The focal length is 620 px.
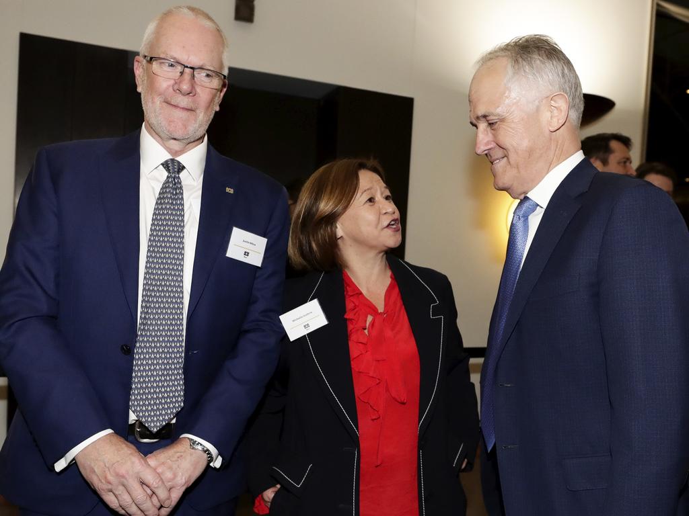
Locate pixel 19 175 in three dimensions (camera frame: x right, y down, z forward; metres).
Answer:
(-1.90, -0.48, 3.60)

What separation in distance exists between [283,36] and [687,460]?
3.71 m

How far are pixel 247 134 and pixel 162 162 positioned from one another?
235 cm

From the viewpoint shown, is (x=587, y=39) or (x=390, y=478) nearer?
(x=390, y=478)

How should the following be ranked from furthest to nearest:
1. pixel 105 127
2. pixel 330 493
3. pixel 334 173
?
pixel 105 127 > pixel 334 173 > pixel 330 493

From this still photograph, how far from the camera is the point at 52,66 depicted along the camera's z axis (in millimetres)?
3592

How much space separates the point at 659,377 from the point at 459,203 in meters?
3.75

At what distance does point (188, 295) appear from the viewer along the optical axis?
69.4 inches

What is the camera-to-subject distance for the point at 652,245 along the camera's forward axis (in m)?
1.24

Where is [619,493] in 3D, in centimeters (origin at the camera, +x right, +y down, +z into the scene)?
(55, 47, 123)

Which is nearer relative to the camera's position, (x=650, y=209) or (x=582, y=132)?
(x=650, y=209)

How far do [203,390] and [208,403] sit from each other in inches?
3.7

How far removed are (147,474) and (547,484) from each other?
0.95 m

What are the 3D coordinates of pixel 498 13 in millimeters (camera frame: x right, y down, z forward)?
(1255, -1988, 5020)

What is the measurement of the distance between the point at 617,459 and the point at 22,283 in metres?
1.48

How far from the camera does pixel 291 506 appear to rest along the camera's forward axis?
2.08 meters

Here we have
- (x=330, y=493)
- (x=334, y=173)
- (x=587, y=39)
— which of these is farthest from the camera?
(x=587, y=39)

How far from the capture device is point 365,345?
2.22 m

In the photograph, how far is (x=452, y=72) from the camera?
190 inches

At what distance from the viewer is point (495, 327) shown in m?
1.65

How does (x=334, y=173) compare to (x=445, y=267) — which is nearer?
(x=334, y=173)

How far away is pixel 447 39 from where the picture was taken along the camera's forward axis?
4.82m

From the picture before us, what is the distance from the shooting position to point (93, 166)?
1.76 meters
